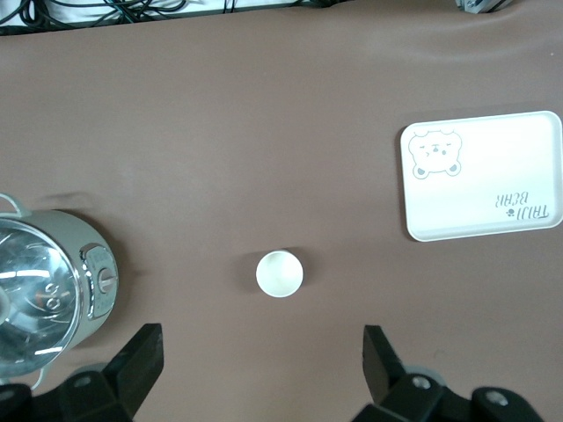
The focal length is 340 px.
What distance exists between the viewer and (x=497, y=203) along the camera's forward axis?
648 millimetres

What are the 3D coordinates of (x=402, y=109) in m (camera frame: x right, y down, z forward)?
(0.221, -0.197, 0.634)

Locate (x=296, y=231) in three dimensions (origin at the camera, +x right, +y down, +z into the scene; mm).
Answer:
(22, 32, 642)

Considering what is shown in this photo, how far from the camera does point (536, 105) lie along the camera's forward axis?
642mm

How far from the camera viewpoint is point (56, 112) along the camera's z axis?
0.615 metres

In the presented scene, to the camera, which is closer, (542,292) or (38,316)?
(38,316)

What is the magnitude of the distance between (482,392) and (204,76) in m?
0.636

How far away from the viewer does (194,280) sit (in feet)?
2.105

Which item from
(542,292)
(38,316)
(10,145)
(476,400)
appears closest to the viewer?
(476,400)

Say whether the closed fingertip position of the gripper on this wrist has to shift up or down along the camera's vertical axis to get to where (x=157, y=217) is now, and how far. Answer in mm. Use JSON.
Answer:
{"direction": "up", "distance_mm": 57}

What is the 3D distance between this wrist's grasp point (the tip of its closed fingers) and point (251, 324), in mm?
511

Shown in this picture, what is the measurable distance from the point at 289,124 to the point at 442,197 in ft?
1.050

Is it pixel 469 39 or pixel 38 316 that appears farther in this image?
pixel 469 39

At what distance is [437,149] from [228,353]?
1.826ft

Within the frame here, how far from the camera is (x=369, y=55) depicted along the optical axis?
2.055 ft

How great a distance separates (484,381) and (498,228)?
0.308 meters

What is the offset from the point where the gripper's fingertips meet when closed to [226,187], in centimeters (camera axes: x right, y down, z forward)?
(-9.7, -11.2, 46.9)

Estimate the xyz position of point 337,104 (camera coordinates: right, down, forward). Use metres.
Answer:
(0.098, -0.205, 0.630)

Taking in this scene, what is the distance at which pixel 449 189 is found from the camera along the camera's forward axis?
0.643 m

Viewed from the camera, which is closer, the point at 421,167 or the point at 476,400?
the point at 476,400

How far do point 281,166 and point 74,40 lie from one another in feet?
1.429

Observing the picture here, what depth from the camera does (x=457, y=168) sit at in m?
0.642

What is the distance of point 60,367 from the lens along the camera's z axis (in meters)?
0.644

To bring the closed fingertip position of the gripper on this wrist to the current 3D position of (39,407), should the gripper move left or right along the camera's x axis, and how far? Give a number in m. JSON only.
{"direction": "left", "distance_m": 0.064}

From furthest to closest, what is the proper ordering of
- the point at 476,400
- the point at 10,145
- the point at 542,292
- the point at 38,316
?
the point at 542,292
the point at 10,145
the point at 38,316
the point at 476,400

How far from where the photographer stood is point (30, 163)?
2.030ft

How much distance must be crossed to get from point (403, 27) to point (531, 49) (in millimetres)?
247
